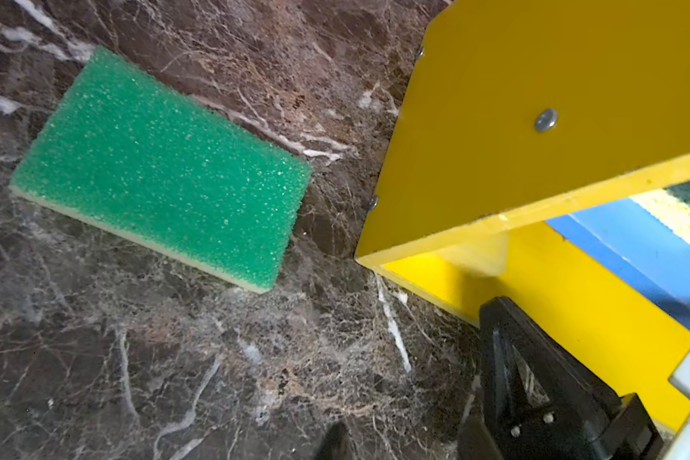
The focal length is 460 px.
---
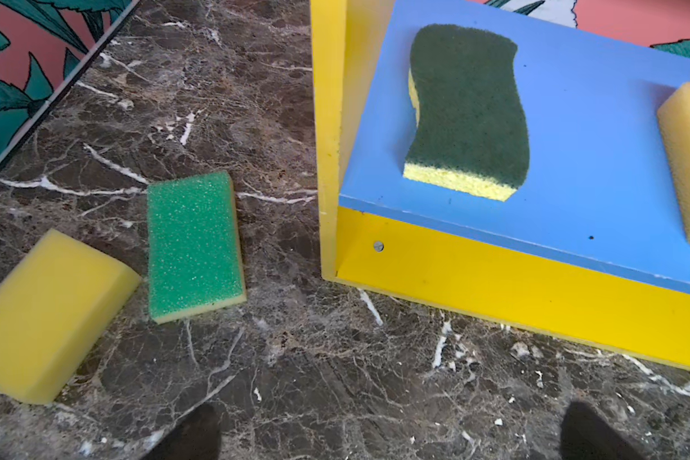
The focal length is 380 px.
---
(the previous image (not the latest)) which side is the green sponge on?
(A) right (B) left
(B) left
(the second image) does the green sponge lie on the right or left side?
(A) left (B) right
(B) right
